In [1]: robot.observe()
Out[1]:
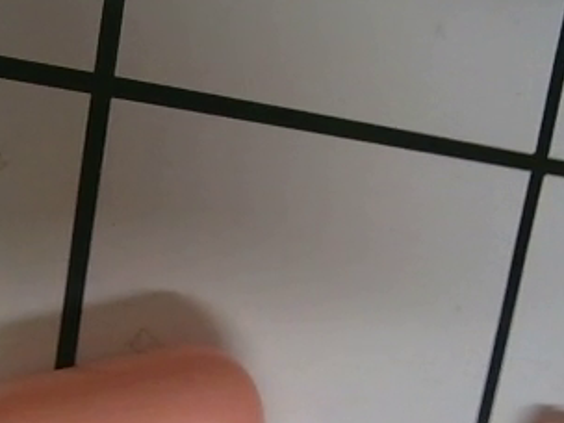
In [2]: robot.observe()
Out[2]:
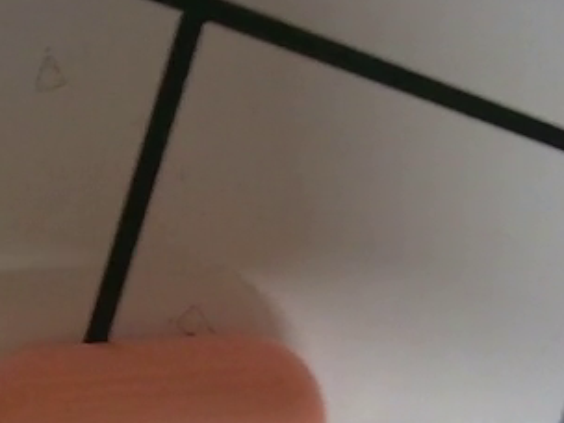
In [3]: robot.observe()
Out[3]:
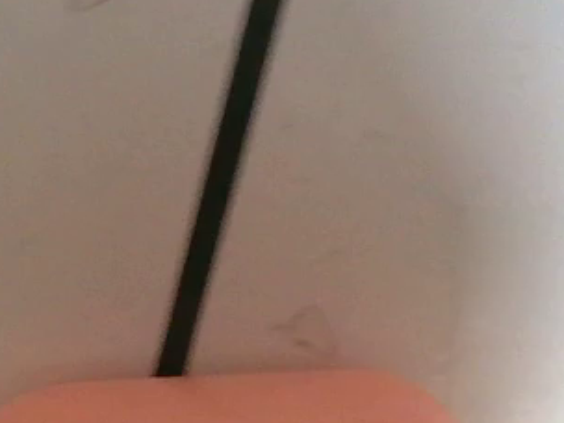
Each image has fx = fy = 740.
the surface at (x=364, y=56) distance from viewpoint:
3.3 in
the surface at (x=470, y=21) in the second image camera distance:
5.1 in
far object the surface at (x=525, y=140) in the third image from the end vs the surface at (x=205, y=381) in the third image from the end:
The surface at (x=525, y=140) in the third image from the end
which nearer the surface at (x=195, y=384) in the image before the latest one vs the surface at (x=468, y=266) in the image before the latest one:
The surface at (x=195, y=384) in the image before the latest one
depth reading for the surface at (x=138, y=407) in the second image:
4.1 in
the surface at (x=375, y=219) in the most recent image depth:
3.5 in
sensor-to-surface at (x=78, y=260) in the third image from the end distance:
5.5 in
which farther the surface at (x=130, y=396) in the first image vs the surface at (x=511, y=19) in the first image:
The surface at (x=511, y=19) in the first image
